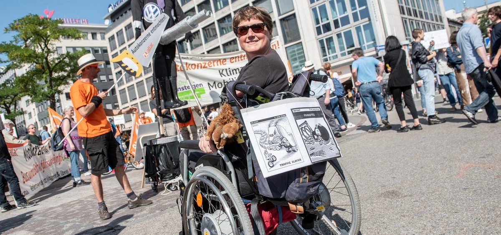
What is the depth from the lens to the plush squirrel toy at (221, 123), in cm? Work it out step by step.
Edge pixels: (232, 106), (206, 140)
Physical size across the line of sight ≈ 25.7 cm
Size in the image = sqrt((232 - 206)^2 + (140 - 106)^2) = 43 px
Focal length ≈ 370 px
Distance from the camera = focal length * physical size / size in the image = 370 * 25.7 / 43 = 221.1 cm
